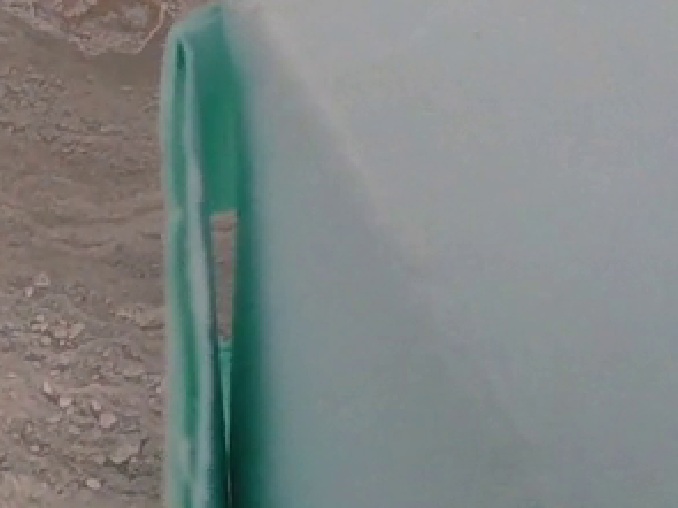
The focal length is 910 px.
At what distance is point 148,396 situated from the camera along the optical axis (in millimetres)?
189

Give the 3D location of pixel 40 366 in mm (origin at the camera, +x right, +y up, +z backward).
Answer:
(-62, -23, -182)

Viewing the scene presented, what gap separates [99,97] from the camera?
19.0 centimetres

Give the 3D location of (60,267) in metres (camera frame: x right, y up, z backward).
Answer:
(-0.058, -0.003, -0.184)

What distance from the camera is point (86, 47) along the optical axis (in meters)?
0.189

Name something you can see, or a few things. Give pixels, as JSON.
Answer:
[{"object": "paper box", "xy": [591, 290]}]

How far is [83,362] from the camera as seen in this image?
0.185 metres

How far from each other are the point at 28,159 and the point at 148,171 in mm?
25

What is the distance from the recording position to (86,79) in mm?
189

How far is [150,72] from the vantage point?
0.636ft

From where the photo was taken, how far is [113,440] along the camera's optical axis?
0.610 feet

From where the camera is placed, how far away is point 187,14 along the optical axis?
0.648 feet

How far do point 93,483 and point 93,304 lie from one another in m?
0.037

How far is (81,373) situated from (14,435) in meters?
0.018
